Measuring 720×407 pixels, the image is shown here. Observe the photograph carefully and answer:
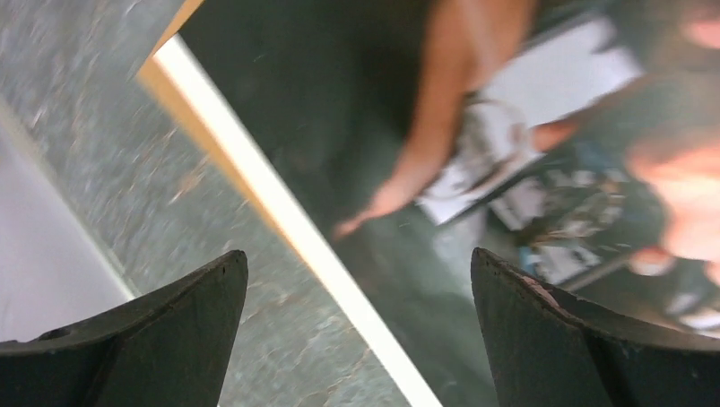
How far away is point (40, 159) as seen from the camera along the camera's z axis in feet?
0.96

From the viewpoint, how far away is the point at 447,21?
7.26 inches

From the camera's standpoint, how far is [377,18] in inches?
7.58

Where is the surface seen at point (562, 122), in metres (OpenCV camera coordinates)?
(0.097, -0.039, 0.184)

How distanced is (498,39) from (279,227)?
0.17 meters

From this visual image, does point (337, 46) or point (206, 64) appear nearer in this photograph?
point (337, 46)

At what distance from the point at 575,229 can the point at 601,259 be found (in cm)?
2.1

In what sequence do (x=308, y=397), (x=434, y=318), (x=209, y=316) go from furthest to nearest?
(x=308, y=397)
(x=434, y=318)
(x=209, y=316)

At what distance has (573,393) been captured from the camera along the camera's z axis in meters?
0.08

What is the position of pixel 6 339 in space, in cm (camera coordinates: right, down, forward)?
(-26.8, 10.3, 29.2)

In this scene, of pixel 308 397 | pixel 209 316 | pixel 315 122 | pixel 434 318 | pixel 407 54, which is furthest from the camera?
pixel 308 397

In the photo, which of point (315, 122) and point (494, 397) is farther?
point (494, 397)

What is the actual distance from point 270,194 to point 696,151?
0.725 ft

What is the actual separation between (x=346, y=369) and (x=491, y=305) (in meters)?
0.18

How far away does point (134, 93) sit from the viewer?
25.0 centimetres

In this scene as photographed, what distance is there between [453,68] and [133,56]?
0.20 meters

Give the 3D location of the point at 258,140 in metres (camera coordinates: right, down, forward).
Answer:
(-0.061, -0.038, 0.234)

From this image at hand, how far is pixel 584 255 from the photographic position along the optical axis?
0.660 ft

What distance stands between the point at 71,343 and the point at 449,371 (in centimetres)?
23.1

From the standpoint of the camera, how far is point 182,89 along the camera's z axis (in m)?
0.24

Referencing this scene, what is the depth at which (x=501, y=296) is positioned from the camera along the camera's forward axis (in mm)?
114

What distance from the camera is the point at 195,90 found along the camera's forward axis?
0.770 feet

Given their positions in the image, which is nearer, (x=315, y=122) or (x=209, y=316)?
(x=209, y=316)
